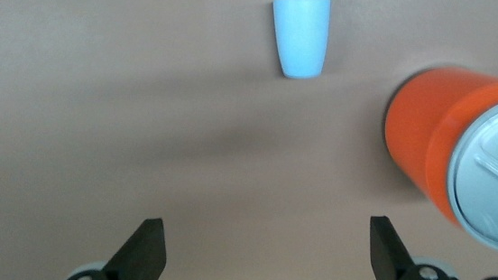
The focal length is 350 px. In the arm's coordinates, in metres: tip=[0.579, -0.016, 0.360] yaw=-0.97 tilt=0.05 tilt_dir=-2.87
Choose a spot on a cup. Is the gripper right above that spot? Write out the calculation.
Cup: at (301, 17)
Spot straight below the gripper: (285, 93)
Offset right in the picture ~ 0.025 m
Offset up in the picture ~ 0.110 m
Picture right, in the arm's axes = (cos(yaw), sin(yaw)) = (cos(-0.97), sin(-0.97)) = (0.565, -0.825)
Picture up, in the arm's axes = (-sin(yaw), cos(yaw)) = (0.825, 0.565)
Move = offset right * picture right + offset up * picture up = 0.025 * (0.565, -0.825) + 0.110 * (0.825, 0.565) = (0.105, 0.042) m
Target = tip + move = (0.579, -0.016) + (0.105, 0.042) = (0.684, 0.026) m
Length of the move = sqrt(0.105**2 + 0.042**2) = 0.113 m
Lined up (within 0.02 m)? 0.113 >= 0.02, so no
